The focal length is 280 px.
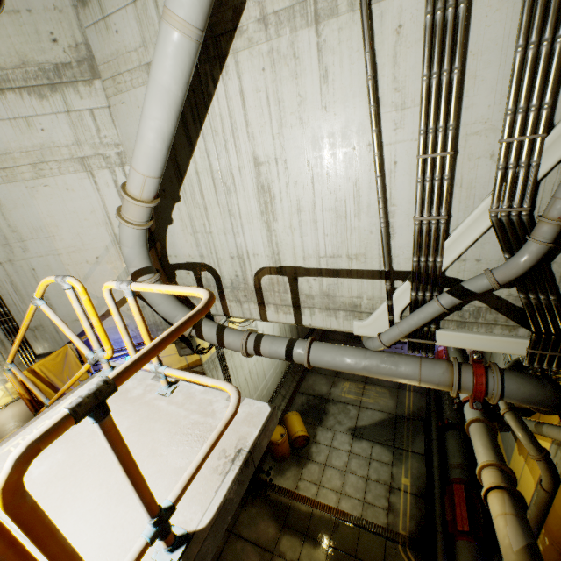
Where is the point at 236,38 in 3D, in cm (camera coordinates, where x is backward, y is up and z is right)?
(-423, 365, -67)

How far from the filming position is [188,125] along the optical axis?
5.14 m

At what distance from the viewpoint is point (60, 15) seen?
504 cm

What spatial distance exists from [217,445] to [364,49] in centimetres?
480

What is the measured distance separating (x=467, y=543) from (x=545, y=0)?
1092cm

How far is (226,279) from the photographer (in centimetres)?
636

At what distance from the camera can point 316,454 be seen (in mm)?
10836

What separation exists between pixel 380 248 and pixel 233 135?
319 centimetres

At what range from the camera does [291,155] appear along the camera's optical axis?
4625mm

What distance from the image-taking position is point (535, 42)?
2.97 metres

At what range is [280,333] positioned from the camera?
13195 millimetres

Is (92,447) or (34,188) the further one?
(34,188)

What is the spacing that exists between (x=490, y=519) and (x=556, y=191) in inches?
391

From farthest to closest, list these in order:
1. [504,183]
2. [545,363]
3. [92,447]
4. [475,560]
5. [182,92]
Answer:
[475,560]
[545,363]
[182,92]
[504,183]
[92,447]

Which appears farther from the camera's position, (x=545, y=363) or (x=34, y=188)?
(x=34, y=188)

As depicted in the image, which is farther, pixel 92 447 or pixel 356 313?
pixel 356 313

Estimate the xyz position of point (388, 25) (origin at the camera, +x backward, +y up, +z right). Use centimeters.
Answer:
(-348, 316, 134)

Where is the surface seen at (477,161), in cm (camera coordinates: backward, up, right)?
(-369, 156, 259)

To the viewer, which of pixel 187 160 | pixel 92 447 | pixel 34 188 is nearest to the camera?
pixel 92 447

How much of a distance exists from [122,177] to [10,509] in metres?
6.48

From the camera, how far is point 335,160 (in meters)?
4.39

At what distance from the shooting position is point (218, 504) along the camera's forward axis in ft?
6.59

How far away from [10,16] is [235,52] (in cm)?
424
